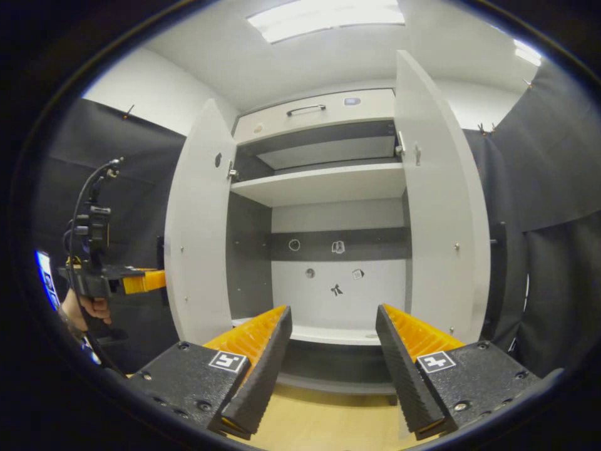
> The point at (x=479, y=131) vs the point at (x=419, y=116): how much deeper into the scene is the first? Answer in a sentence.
The extra depth of the point at (x=479, y=131) over the point at (x=419, y=116) is 44.5 centimeters.
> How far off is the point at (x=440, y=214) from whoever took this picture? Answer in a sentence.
Relative to the camera, the point at (x=440, y=214) sits at a depth of 18.1 centimeters.
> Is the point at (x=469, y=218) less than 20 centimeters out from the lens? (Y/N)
Y.
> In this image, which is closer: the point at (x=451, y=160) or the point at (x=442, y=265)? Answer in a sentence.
The point at (x=451, y=160) and the point at (x=442, y=265) differ in depth, and the closer of them is the point at (x=451, y=160).
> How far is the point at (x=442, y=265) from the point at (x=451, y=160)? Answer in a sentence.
distance from the point at (x=442, y=265) to the point at (x=451, y=160) is roughly 12.7 centimeters
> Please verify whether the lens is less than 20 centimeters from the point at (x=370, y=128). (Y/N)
N.
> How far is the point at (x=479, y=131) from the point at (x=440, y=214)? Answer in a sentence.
The vector from the point at (x=479, y=131) to the point at (x=440, y=214) has a length of 109.0 centimeters.
